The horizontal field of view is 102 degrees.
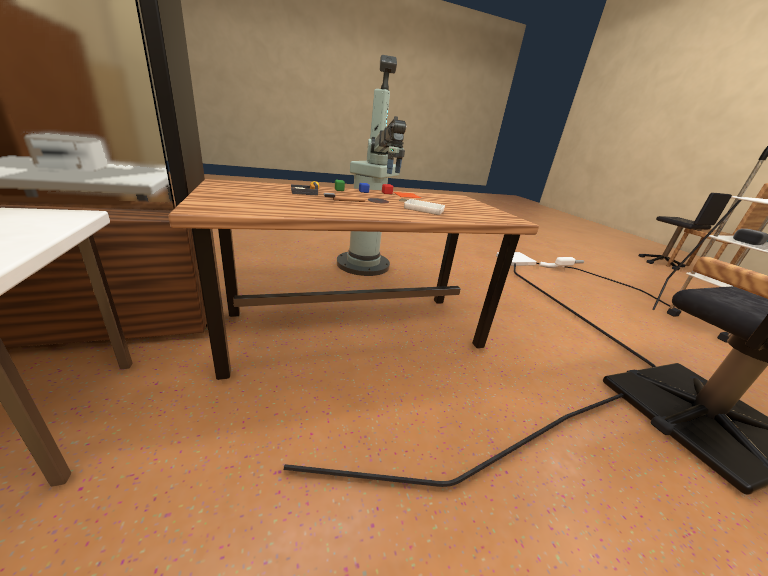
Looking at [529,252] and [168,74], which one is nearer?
[168,74]

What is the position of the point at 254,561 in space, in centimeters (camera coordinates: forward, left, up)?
(86.8, 35.9, -75.9)

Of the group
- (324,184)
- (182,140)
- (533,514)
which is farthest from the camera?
(324,184)

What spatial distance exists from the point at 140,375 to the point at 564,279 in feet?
11.101

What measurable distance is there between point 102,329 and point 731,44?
7.441 m

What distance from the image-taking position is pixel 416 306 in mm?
2269

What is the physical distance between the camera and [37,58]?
3.747 ft

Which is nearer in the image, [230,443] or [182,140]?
[230,443]

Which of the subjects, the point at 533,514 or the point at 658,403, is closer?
the point at 533,514

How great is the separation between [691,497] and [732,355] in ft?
2.255

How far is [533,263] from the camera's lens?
335.3 cm

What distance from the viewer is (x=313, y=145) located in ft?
24.724

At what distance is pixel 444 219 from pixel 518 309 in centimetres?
134.8

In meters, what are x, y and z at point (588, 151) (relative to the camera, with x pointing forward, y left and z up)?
(6.154, -4.022, 2.685)

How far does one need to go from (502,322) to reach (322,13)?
758.8 cm

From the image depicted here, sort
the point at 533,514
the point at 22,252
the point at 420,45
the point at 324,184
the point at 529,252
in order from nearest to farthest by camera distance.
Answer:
the point at 22,252
the point at 533,514
the point at 529,252
the point at 324,184
the point at 420,45

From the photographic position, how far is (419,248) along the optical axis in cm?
344.6

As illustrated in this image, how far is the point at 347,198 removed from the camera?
1.503 meters

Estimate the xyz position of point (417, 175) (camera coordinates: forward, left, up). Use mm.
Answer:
(8667, -928, 3116)

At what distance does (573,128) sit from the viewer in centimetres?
643.9

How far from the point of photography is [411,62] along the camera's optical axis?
7.365 m

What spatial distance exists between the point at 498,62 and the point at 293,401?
965.0 cm

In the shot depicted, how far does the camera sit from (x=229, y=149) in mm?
7054
